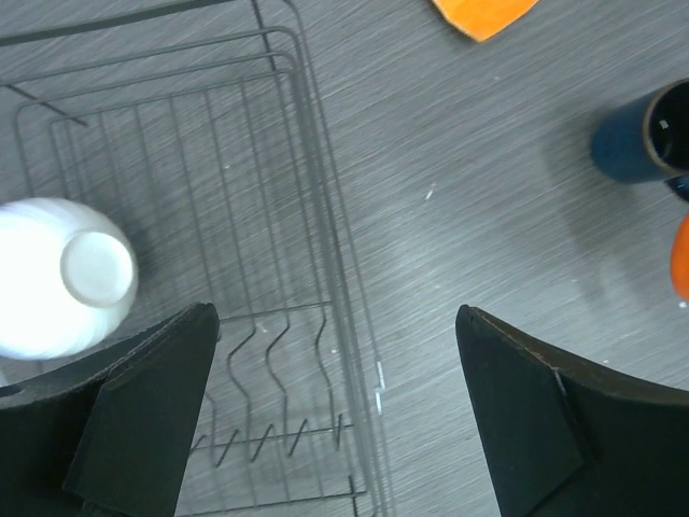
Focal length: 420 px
Would the horizontal pixel coordinate of the centre be larger than that of the dish rack located at (192, 139)?
yes

With the gripper at the image centre, which of its sides is more likely to bump the dish rack located at (192, 139), left or right?
left

One statement says the small white bowl located at (68, 263) is right of the image centre; another says it is left. Which should be rejected, the second or the first?
the first

To centre the small white bowl located at (68, 263) in the photo, should the small white bowl located at (68, 263) be slid left or right, as seen from the camera?
right

